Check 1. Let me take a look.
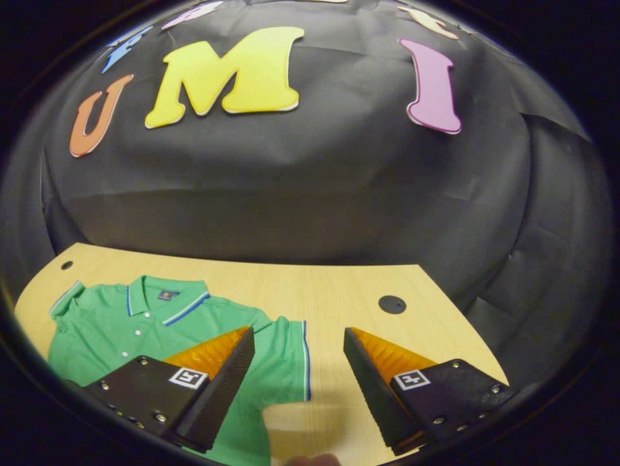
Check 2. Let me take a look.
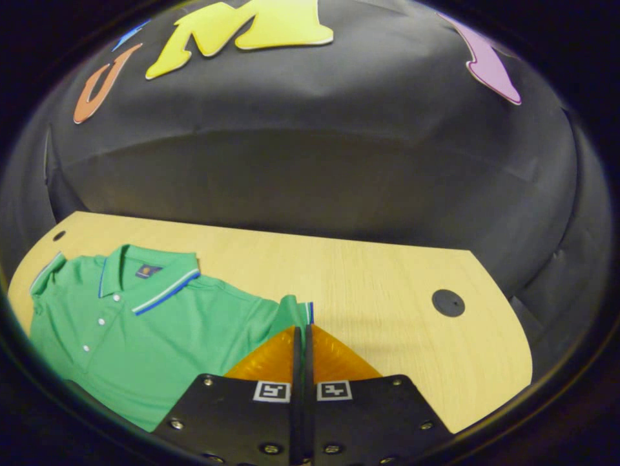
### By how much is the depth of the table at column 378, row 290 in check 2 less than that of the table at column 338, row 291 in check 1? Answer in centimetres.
13.6

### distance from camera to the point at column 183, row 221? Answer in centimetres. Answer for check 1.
38.4

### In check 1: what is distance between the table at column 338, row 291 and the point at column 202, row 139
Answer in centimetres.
41.7

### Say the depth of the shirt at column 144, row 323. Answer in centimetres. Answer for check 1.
20.8

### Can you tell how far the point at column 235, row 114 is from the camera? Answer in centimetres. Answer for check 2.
22.6

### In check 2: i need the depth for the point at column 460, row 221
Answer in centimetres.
29.9

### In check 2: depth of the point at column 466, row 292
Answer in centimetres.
22.2

